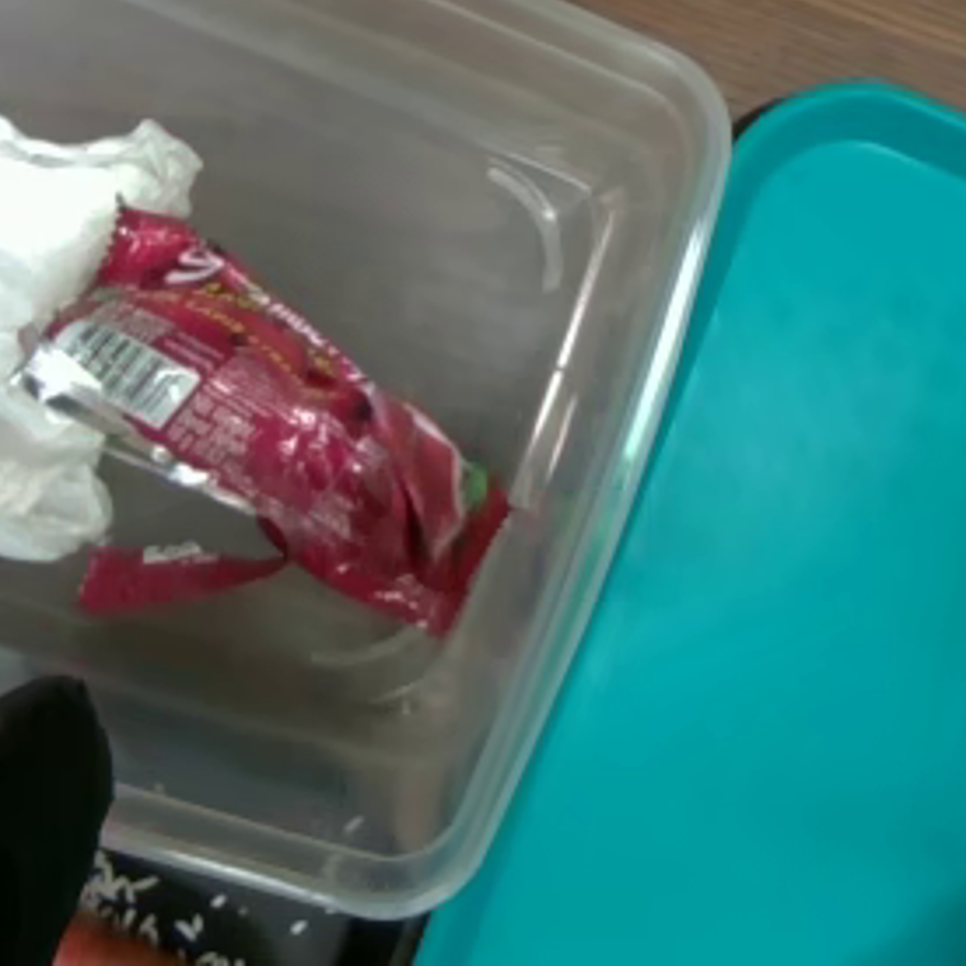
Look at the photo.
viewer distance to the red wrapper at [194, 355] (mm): 251
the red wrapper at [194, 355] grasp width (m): 0.042
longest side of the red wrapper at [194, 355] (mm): 120
